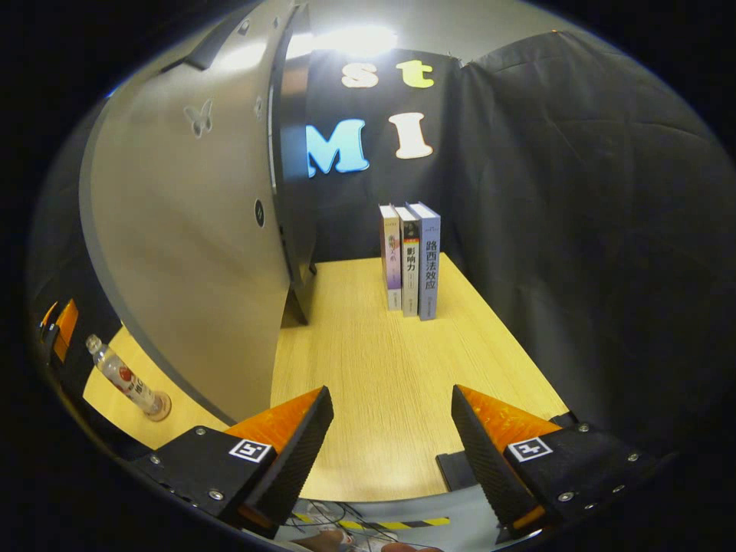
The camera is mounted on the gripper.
**Question:** At what distance from the camera does the wooden counter near [375, 383] appear? Reply in plain English.
**Answer:** Depth: 0.373 metres.

**Question:** Judging from the image, how far is the wooden counter near [375, 383] from the point at [449, 232]? Reply in plain English.
**Answer:** My estimate is 0.799 metres.

**Question:** what's the real distance the point at [473, 156] to the point at [433, 251]
Reply in plain English.
**Answer:** They're about 0.703 metres apart.

**Question:** How much distance separates the camera from the point at [245, 201]? Reply in plain English.
**Answer:** Maybe 0.251 metres.

**Question:** I want to know how far the point at [433, 251] is from the camera. Reply in plain English.
**Answer:** It's roughly 0.414 metres from the lens.

